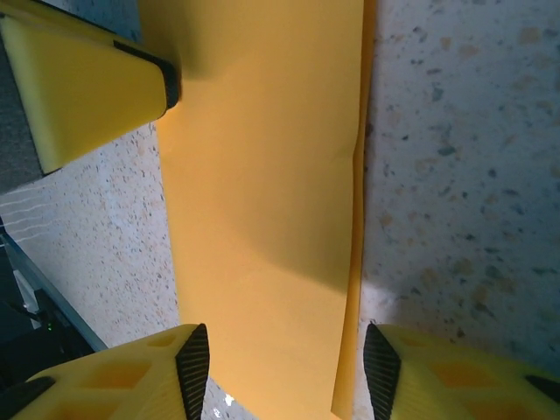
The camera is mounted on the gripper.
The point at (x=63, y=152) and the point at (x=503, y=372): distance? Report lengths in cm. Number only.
10.8

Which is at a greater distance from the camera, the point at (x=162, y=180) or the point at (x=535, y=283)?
point at (x=162, y=180)

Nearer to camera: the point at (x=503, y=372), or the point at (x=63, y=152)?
point at (x=503, y=372)

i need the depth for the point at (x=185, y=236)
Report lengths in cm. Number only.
15.5

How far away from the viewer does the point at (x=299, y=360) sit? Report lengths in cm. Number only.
12.7

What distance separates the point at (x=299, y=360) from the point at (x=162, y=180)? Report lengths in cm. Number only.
9.7

